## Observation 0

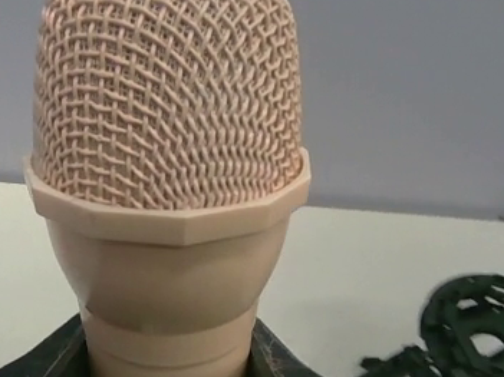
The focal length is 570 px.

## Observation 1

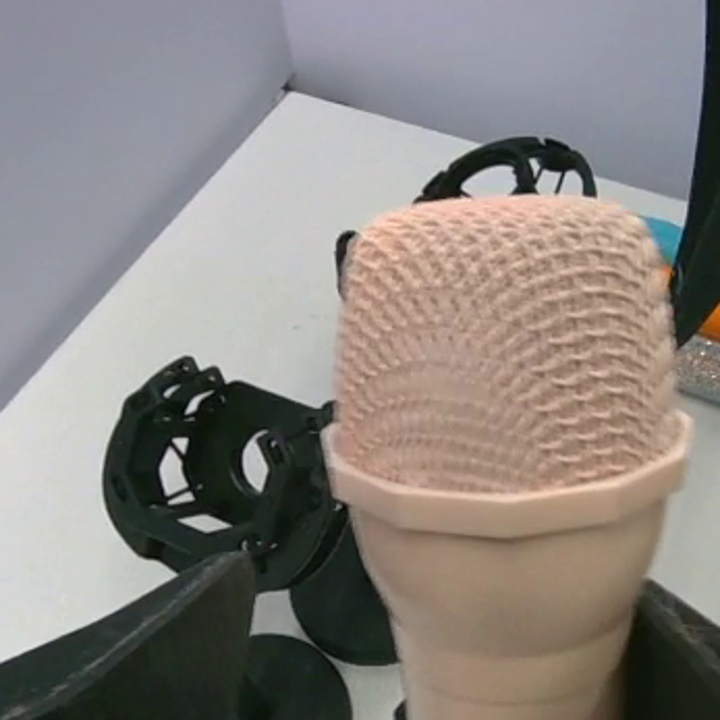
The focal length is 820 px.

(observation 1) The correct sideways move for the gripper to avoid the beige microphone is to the left.
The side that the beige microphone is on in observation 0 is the left.
